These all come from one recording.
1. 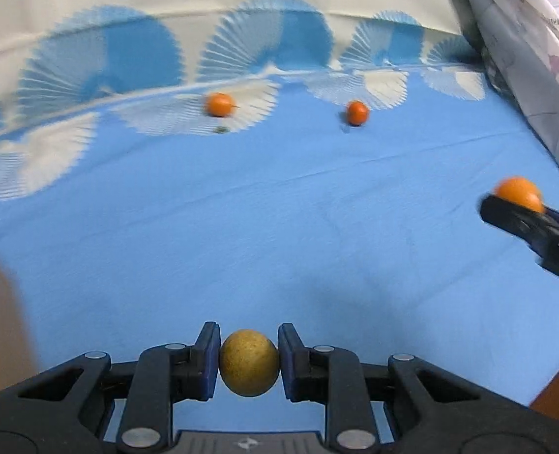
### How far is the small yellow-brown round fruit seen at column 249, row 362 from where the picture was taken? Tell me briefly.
Close to 0.117 meters.

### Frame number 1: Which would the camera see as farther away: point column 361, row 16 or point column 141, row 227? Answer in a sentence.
I'd go with point column 361, row 16.

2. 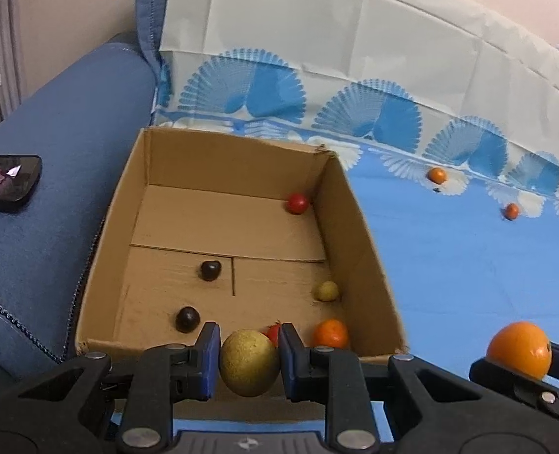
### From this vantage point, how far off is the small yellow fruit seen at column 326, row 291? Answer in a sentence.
The small yellow fruit seen at column 326, row 291 sits about 0.447 meters away.

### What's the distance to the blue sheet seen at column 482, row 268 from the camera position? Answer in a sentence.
I'd say 0.618 meters.

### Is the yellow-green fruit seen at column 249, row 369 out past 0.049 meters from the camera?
Yes

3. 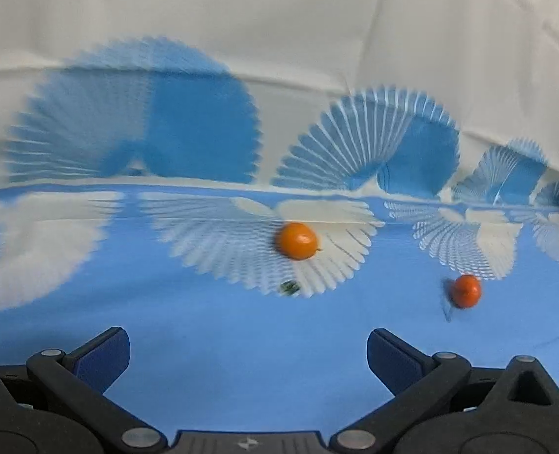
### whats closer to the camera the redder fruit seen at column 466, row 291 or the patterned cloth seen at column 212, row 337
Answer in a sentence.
It looks like the patterned cloth is nearer.

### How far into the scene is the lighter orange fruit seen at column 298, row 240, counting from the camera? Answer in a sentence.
It's 0.369 meters away.

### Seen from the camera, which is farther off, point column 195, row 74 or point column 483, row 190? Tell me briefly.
Point column 483, row 190.

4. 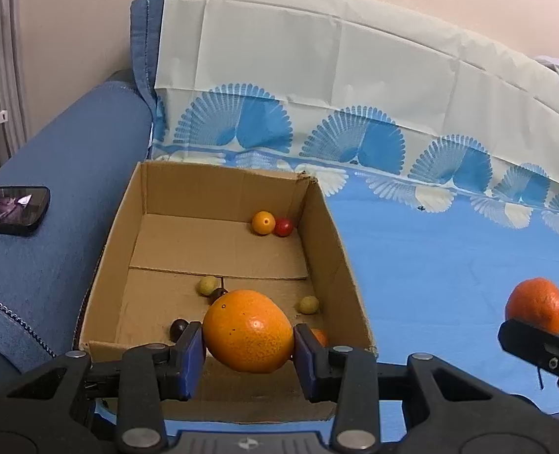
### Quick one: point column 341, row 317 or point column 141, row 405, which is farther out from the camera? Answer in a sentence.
Point column 341, row 317 sits farther back.

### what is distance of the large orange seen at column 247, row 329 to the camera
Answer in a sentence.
That's 0.132 meters.

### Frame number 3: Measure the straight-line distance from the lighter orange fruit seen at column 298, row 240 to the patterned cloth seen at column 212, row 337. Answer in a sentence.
The distance is about 0.132 meters.

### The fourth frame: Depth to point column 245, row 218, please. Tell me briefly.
Approximately 0.624 meters.

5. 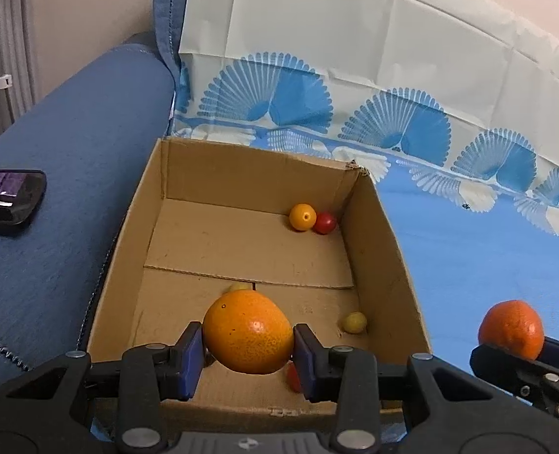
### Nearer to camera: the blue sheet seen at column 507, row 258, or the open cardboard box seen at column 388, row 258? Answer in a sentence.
The open cardboard box is closer to the camera.

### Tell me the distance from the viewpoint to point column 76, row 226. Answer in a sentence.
Its depth is about 0.320 meters.

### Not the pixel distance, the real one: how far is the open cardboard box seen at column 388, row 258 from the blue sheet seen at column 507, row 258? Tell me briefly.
Best guess: 0.405 meters.

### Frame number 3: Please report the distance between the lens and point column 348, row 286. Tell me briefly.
Approximately 0.374 meters.

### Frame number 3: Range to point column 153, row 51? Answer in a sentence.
The depth is 0.293 meters.

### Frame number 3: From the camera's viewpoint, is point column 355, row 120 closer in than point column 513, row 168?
Yes

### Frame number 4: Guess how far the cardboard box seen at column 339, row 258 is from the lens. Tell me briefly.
Depth: 0.463 meters.

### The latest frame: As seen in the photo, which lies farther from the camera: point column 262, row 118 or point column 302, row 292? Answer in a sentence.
I'd go with point column 262, row 118.

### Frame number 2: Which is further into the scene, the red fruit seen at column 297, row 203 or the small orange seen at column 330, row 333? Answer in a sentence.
The red fruit, it's more distant.

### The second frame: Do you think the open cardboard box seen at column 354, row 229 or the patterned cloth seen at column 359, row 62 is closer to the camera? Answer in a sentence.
The open cardboard box is closest.

